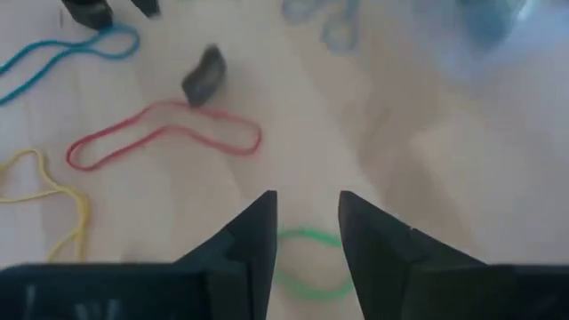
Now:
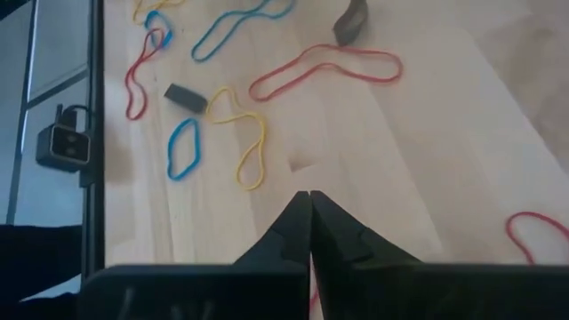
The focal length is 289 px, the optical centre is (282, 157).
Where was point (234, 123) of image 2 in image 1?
[39, 202]
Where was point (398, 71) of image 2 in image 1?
[257, 141]
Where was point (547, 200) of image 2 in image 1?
hidden
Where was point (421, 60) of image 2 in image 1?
[281, 131]
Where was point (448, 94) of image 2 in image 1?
[308, 172]
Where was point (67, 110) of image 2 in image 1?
out of view
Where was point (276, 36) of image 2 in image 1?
[112, 82]
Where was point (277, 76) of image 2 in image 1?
[110, 138]
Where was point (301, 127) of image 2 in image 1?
[139, 210]
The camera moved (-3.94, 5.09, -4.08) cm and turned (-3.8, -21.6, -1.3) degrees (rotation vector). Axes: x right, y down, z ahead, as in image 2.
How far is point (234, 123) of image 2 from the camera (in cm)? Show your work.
In image 1: (39, 202)
Lens distortion: small
Without the rotation = (39, 202) rotated by (3.8, 21.6, 1.3) degrees = (186, 172)
Disparity in y = 172 − 123 = 49 px
Pixels from centre = 172 − 157 = 15 px
Depth = (focal length × move down − pixels from centre × move ahead) / disparity = (289 × 5.09 − 15 × (-4.08)) / 49 = (1471.01 − (-61.2)) / 49 = 1532.21 / 49 = 31.3 cm
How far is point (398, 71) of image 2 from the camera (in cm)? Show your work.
In image 1: (257, 141)
Lens distortion: small
Without the rotation = (257, 141) rotated by (3.8, 21.6, 1.3) degrees = (369, 121)
Disparity in y = 121 − 71 = 50 px
Pixels from centre = 121 − 157 = -36 px
Depth = (focal length × move down − pixels from centre × move ahead) / disparity = (289 × 5.09 − (-36) × (-4.08)) / 50 = (1471.01 − 146.88) / 50 = 1324.13 / 50 = 26.5 cm
